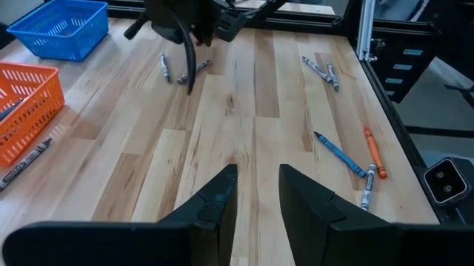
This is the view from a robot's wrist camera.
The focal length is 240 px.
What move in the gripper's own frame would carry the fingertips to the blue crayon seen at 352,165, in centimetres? right: 14.4, then down: 9.5, then forward: 19.5
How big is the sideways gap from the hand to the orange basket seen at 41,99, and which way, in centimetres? left: 28.1
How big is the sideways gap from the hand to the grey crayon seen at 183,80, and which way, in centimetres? left: 11.0
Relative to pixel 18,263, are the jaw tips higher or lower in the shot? Higher
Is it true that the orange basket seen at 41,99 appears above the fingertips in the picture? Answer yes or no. Yes
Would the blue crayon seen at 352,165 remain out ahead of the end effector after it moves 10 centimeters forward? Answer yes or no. Yes
